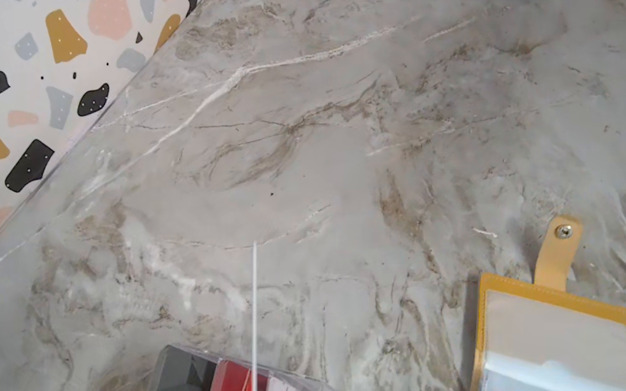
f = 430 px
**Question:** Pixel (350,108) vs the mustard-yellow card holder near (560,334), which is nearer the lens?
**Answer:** The mustard-yellow card holder near (560,334)

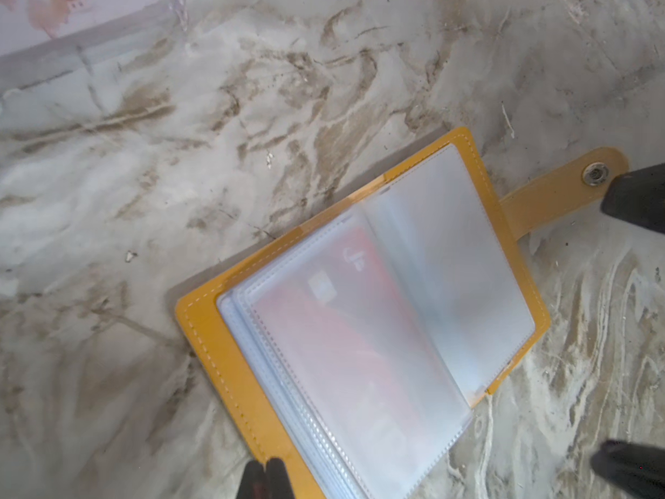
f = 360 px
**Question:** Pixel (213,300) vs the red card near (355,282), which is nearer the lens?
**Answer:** Pixel (213,300)

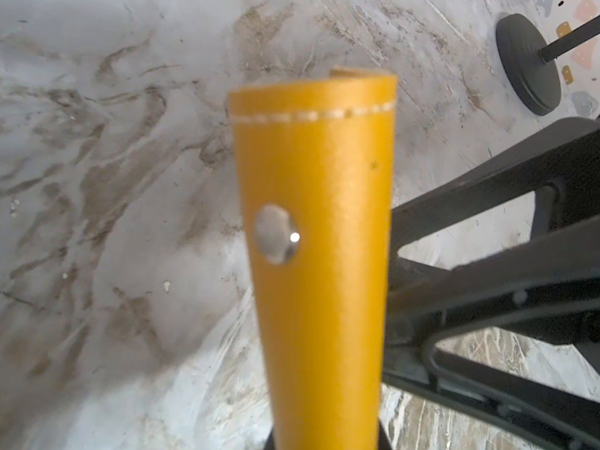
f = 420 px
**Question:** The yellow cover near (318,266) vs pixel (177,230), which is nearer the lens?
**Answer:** The yellow cover near (318,266)

